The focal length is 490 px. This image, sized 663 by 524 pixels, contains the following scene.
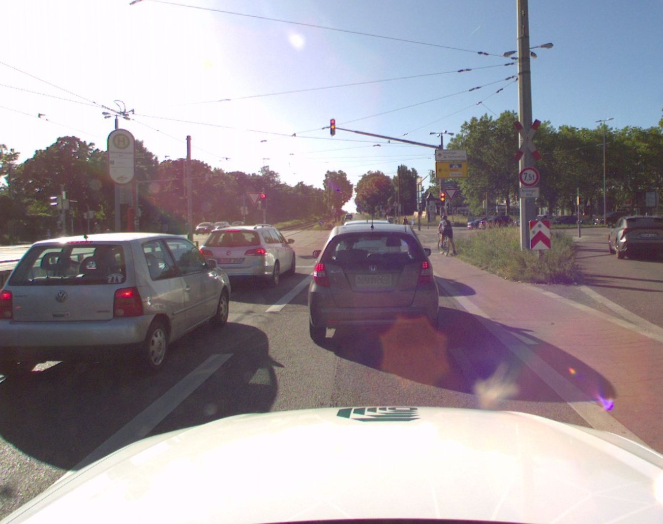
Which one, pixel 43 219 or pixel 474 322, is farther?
pixel 43 219

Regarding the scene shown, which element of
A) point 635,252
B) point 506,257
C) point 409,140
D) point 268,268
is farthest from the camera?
point 409,140

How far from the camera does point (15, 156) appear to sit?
67.4 m

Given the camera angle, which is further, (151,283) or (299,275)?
(299,275)

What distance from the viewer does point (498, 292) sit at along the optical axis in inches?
405

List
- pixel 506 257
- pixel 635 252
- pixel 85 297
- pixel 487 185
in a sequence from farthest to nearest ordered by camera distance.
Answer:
pixel 487 185 → pixel 635 252 → pixel 506 257 → pixel 85 297

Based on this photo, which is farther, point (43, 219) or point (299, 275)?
point (43, 219)

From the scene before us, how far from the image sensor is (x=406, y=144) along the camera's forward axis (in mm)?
29059

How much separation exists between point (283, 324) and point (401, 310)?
2.28 metres

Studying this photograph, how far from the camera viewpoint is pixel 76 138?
6817 centimetres

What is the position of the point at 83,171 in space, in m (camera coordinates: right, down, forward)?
(-32.00, -11.91, 66.54)

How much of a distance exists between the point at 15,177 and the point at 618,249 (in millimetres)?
73671

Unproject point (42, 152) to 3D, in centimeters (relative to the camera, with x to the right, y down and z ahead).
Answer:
(-3675, -1403, 6567)

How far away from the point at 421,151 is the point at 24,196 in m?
56.7

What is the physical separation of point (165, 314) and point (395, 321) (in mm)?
2599

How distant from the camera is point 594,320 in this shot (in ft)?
23.8

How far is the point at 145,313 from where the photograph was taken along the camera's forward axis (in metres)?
5.15

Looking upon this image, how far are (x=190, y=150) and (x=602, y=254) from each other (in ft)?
53.4

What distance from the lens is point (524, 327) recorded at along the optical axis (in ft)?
22.6

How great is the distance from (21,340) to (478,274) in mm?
11158

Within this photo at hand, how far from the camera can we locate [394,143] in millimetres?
24896

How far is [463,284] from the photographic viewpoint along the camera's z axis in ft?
38.6

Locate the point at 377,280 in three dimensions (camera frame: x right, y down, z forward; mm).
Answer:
(590, 213, 6119)
